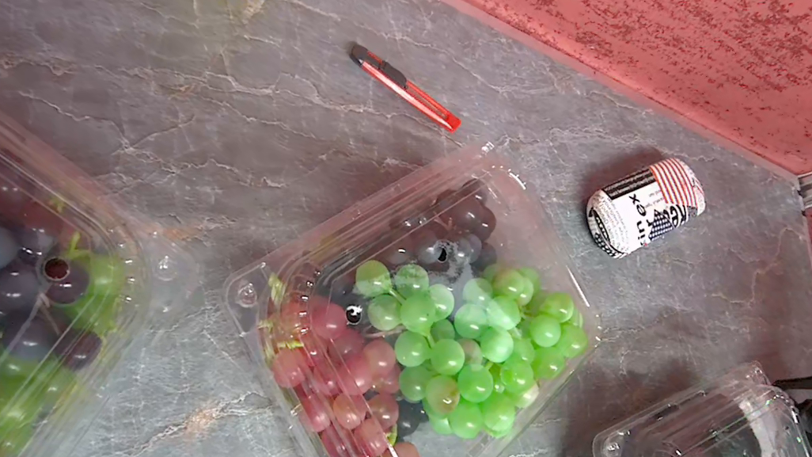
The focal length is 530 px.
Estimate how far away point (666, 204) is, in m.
0.488
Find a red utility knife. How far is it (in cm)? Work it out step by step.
Pixel: (366, 59)
Endpoints: (351, 49), (458, 127)
Apparent span = √((458 − 351)² + (127 − 49)²) = 132 px
Physical span ≈ 10.2 cm
Distance from the camera = focal length × physical span / apparent span = 530 × 10.2 / 132 = 41.0 cm
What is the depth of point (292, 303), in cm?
26.8
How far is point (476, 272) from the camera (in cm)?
32.1
